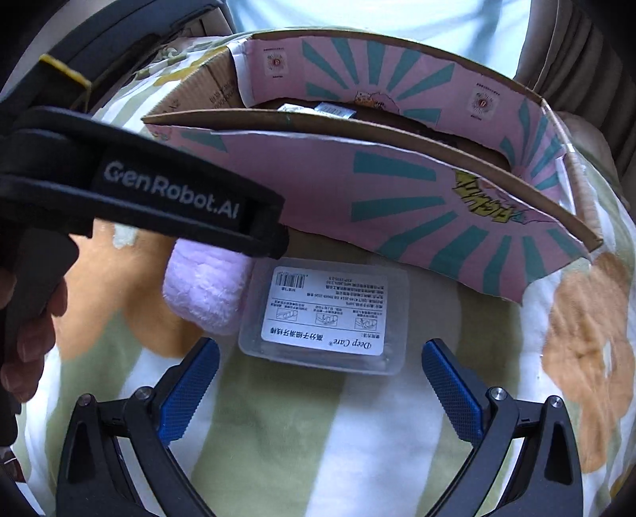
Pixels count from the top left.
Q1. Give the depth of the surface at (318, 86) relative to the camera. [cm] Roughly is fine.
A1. 22cm

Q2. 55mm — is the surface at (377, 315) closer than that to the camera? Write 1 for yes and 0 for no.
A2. 0

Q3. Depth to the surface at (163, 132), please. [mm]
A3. 127mm

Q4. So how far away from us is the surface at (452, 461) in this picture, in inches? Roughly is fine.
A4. 4in

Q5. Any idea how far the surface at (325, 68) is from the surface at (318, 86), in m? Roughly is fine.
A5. 0.03m

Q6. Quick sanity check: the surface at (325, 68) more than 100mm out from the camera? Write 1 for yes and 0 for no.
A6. 1

